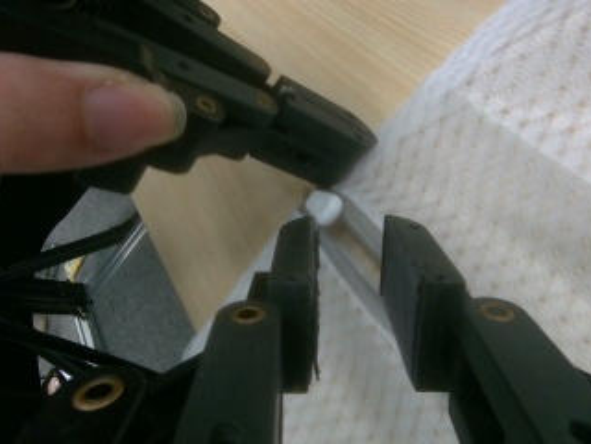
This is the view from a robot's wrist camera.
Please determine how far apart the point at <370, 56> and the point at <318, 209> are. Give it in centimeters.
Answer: ~7.3 cm
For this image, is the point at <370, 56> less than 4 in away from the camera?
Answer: No
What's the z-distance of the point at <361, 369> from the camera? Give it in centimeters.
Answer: Roughly 13.4 cm.
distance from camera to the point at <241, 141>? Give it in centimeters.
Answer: Roughly 11.6 cm from the viewpoint.
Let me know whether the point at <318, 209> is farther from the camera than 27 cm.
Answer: No
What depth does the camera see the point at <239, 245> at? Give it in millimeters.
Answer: 178 mm or so.
